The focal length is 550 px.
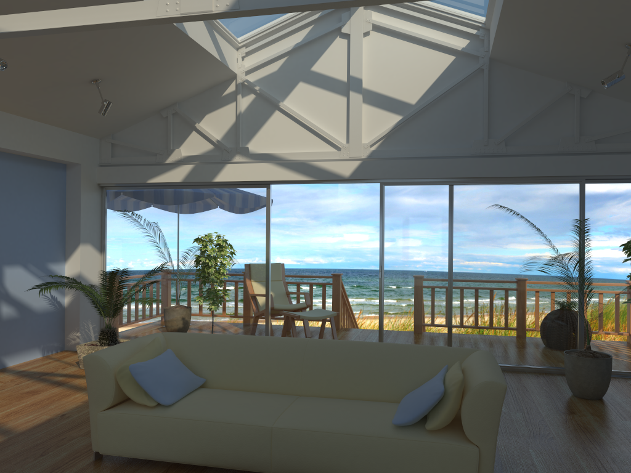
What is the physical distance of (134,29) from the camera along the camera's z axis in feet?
15.5

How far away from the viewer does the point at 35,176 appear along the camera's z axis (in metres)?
5.98

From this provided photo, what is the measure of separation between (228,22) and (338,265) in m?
7.63

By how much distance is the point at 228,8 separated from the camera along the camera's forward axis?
2.14 m

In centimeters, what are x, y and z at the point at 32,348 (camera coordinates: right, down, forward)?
(-309, 122, 595)

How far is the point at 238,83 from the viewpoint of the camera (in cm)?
633

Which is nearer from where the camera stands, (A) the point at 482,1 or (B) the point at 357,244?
(A) the point at 482,1

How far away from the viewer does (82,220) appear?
254 inches

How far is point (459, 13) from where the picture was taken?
224 inches

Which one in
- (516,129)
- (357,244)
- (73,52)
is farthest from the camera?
(357,244)

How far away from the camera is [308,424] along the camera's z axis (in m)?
2.97

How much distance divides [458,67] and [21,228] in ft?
16.2

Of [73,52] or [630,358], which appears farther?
[630,358]

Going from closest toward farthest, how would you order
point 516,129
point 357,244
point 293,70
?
point 516,129
point 293,70
point 357,244

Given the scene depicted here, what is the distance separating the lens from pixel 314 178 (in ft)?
19.9

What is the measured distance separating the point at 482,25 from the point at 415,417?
440 cm

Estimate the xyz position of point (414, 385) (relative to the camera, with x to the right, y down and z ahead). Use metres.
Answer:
(0.62, 0.94, 3.42)

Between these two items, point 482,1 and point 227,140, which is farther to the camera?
point 227,140

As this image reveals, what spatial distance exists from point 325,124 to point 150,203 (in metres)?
2.36

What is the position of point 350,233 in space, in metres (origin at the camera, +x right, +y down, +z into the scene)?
(0.82, -0.06, 12.66)

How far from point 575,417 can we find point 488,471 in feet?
6.03

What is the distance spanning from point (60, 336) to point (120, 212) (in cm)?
162

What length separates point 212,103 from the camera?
647 centimetres
